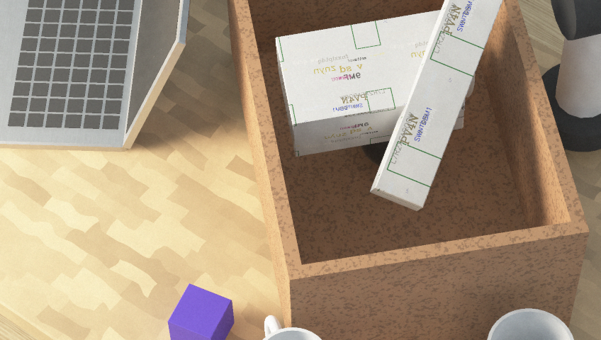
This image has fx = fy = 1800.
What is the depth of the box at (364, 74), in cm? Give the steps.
Physical size ≈ 11.0 cm
Edges: (356, 24), (376, 142)
Size in the image = √((376 − 356)² + (142 − 24)²) = 120 px
Depth = focal length × physical size ÷ size in the image = 1800 × 11.0 ÷ 120 = 165.0 cm
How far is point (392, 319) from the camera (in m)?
1.609
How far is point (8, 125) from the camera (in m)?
1.805
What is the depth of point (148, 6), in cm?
183.7
